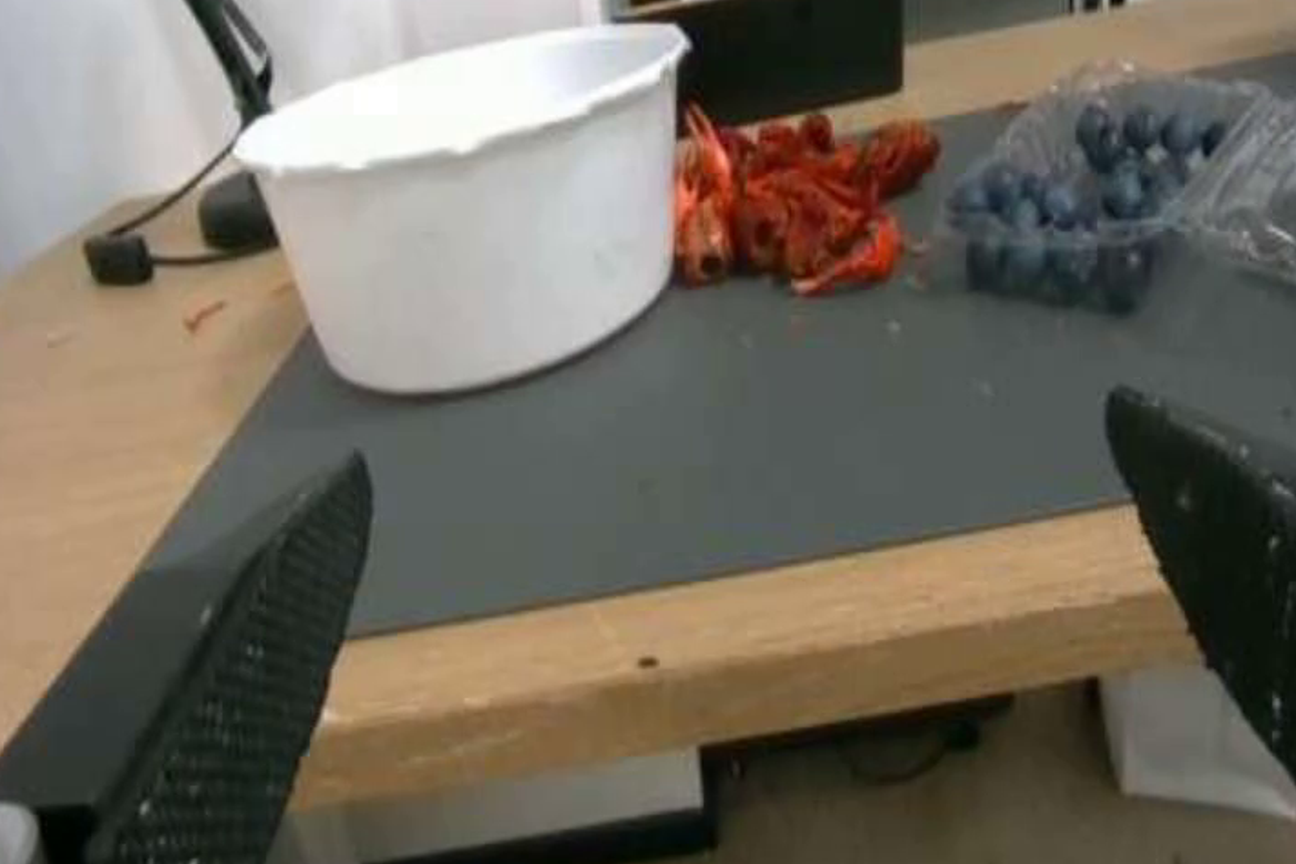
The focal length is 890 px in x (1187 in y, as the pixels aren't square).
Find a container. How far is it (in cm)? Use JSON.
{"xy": [469, 201], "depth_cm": 36.0}
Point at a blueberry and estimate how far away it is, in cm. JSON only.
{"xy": [1143, 128], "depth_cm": 47.6}
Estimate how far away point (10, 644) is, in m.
0.312
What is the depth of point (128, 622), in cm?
8.2
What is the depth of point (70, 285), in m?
0.648
